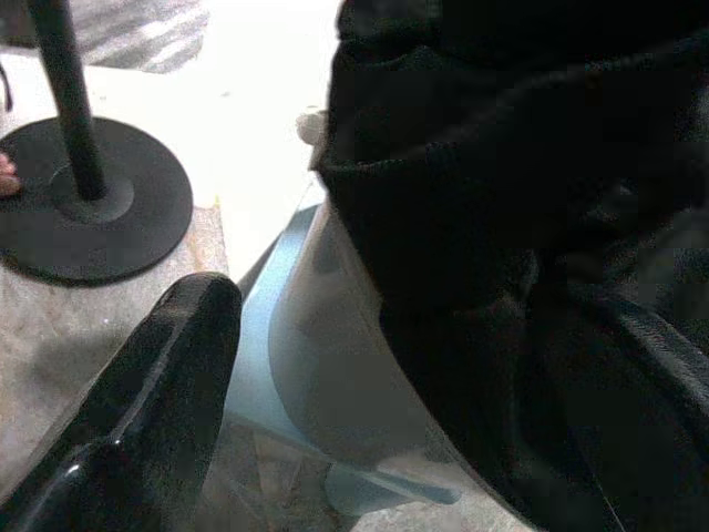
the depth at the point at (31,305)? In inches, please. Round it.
23 in
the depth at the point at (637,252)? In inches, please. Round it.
5 in
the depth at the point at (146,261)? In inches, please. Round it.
26 in
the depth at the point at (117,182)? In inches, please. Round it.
27 in
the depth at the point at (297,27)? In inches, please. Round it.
39 in
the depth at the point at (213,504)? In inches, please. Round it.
23 in
